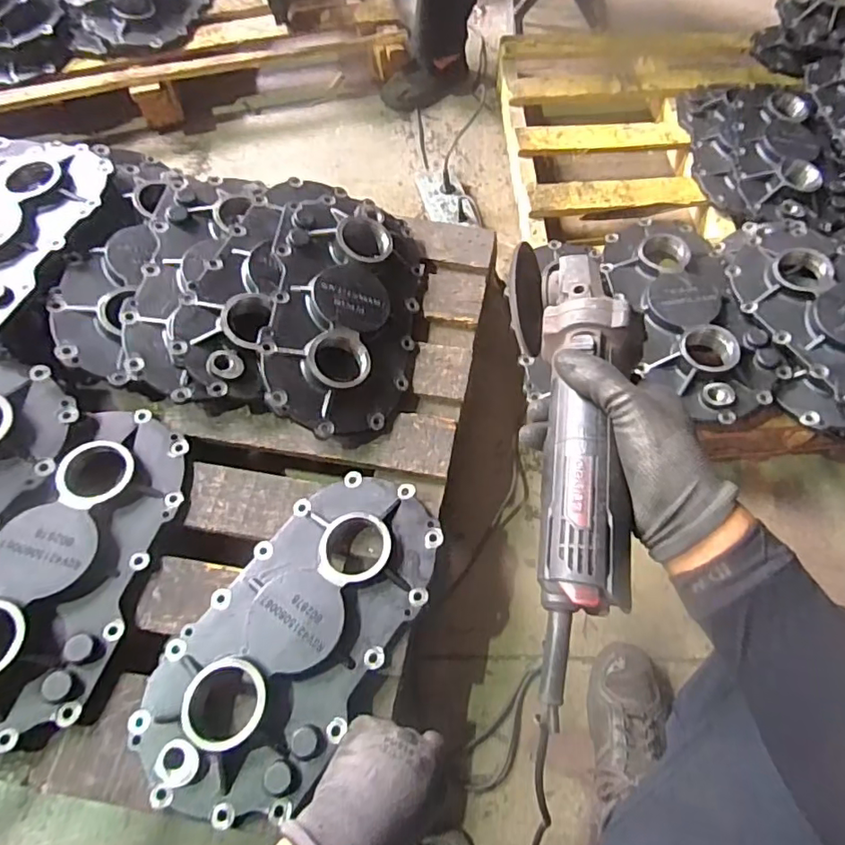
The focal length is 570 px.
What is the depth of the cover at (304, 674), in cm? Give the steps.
Opposite edges: (403, 483), (172, 813)
Actual span ~ 47.5 cm
Span in the image = sqrt((403 - 172)**2 + (813 - 483)**2) = 403 px
Distance from the camera = focal length * actual span / span in the image = 570 * 47.5 / 403 = 67.2 cm
